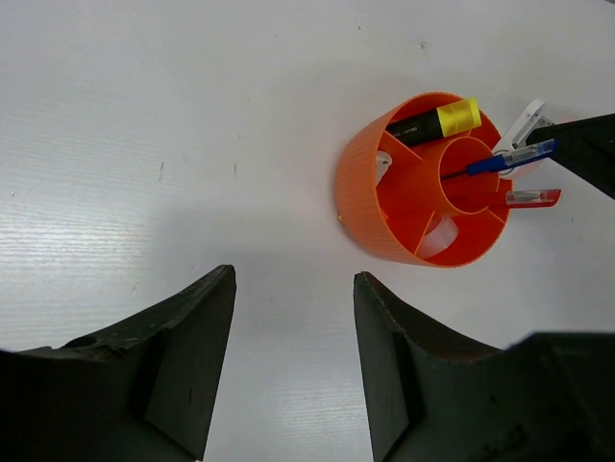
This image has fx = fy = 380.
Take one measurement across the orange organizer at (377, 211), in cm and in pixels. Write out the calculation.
True size ≈ 15.7 cm
Edges: (337, 168), (511, 187)
Size in pixels = sqrt((511 - 337)^2 + (187 - 168)^2) = 175 px
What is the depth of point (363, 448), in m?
0.389
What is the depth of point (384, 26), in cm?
41.0
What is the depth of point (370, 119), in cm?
40.1
